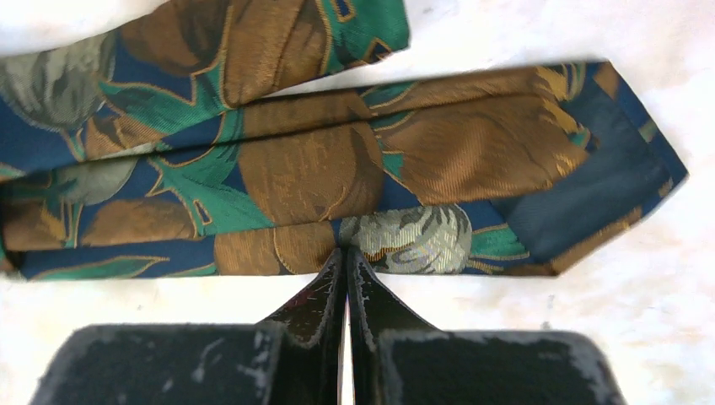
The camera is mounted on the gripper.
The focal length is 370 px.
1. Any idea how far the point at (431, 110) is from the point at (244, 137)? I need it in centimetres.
Around 6.6 cm.
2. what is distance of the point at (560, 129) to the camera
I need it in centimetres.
Somewhere near 12.0 cm.
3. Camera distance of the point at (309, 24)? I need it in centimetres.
That's 11.1 cm.
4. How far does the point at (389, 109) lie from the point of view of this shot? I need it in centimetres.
I'd say 12.5 cm.
